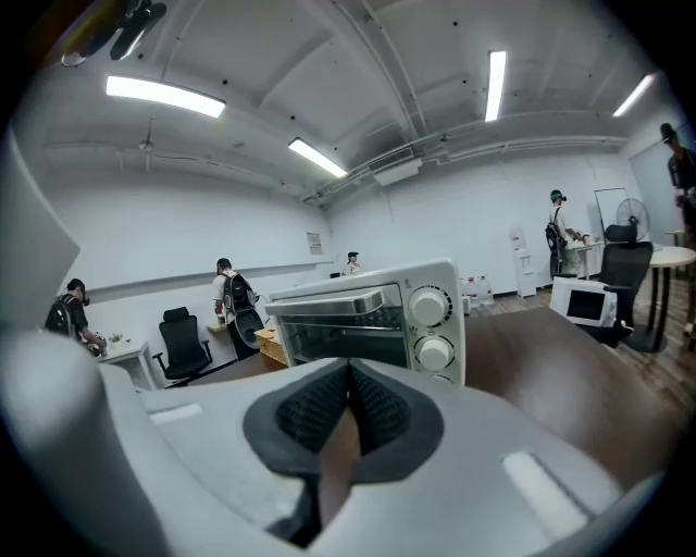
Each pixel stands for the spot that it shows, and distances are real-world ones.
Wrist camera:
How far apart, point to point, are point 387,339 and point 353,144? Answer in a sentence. The estimated distance from point 353,144 to point 387,339 is 353.5 centimeters.
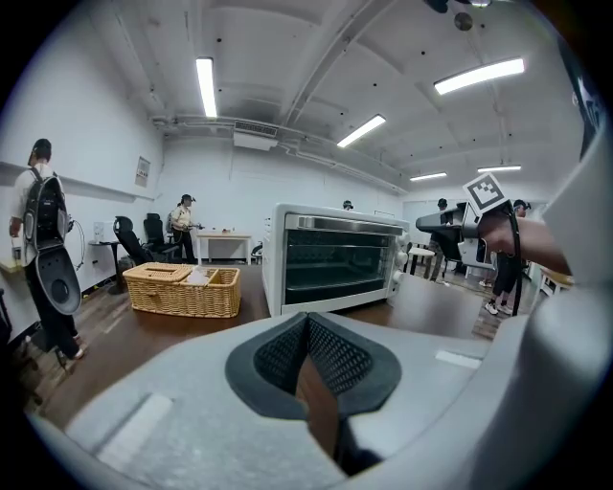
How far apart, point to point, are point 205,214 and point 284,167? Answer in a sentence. The estimated distance from point 284,167 to point 205,214 is 234.0 centimeters.
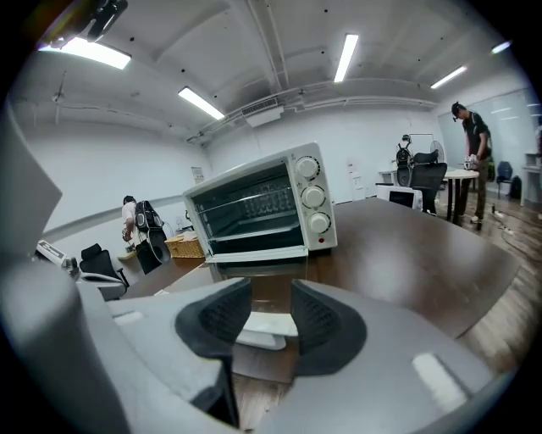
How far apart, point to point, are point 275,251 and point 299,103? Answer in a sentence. The estimated distance from point 299,103 to point 275,251 is 378.1 centimeters.
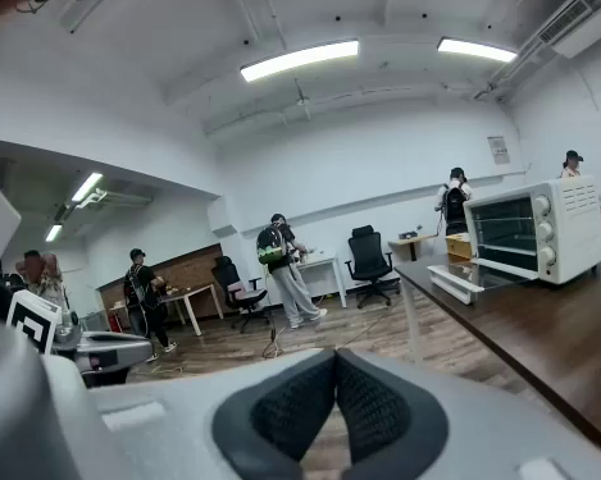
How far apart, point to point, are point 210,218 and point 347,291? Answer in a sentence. The estimated distance from point 347,291 to point 210,218 is 257.1 centimeters.
